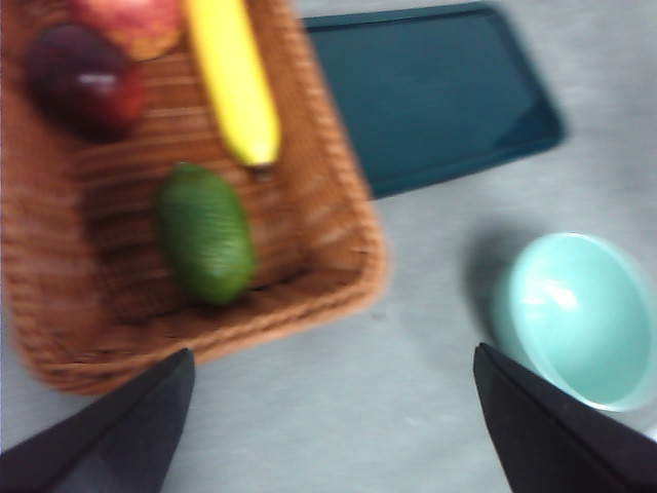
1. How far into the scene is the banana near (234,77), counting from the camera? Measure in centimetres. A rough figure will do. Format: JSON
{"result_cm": 30}
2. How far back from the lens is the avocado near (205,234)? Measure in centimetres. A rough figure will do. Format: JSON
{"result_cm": 26}
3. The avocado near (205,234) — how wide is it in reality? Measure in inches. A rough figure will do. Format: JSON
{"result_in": 2}
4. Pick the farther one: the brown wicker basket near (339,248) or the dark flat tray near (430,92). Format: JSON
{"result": "dark flat tray"}
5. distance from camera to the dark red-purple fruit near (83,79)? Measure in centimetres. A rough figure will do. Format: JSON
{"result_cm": 25}
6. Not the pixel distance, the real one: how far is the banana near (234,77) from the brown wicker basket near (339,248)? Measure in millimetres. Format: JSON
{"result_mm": 130}
